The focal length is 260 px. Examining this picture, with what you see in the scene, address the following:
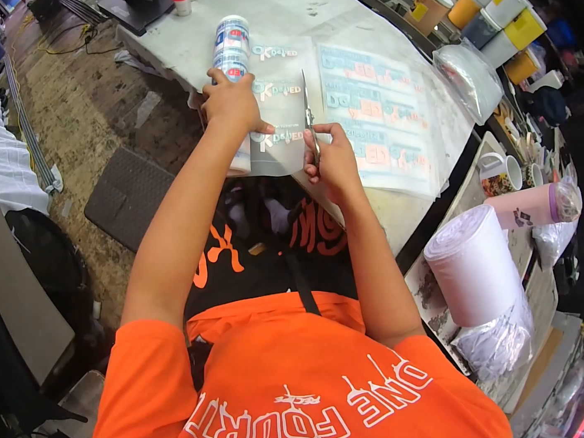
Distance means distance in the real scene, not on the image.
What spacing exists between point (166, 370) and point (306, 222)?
0.494 meters

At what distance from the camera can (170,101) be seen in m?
1.182

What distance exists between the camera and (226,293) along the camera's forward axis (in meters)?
0.517

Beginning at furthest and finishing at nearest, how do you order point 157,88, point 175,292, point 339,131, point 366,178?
point 157,88, point 366,178, point 339,131, point 175,292

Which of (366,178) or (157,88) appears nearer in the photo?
(366,178)

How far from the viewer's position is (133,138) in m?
1.105

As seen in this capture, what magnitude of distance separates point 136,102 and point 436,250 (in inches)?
59.16

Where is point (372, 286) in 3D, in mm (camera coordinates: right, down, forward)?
(118, 97, 351)

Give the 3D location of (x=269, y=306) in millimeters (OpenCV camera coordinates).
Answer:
(-40, 170, 481)

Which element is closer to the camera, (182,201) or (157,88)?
(182,201)

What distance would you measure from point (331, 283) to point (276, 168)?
0.897 feet

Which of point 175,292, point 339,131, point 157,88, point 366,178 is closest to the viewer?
point 175,292

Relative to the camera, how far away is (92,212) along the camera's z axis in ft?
2.103

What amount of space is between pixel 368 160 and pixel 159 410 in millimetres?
484

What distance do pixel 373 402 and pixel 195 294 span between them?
1.438ft

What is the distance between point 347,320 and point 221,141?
40.7 cm

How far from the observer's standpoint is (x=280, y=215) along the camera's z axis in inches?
42.47

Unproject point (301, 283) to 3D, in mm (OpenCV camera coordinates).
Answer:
(21, 131, 512)

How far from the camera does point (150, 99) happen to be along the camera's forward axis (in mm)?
1137

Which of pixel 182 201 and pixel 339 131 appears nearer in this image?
pixel 182 201

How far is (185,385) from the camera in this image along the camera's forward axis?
0.202 m

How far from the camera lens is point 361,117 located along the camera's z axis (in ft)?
1.535

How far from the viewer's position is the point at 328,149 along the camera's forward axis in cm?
34.3
